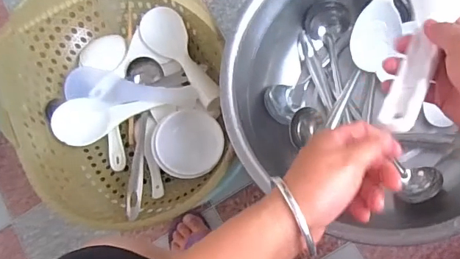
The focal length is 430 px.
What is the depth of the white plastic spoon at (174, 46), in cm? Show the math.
Edges: (139, 23), (219, 106)
Physical span across the view ~ 17.8 cm
Span in the image = sqrt((219 - 139)**2 + (106 - 23)**2) = 115 px
Distance from the camera = focal length * physical span / span in the image = 430 * 17.8 / 115 = 66.6 cm
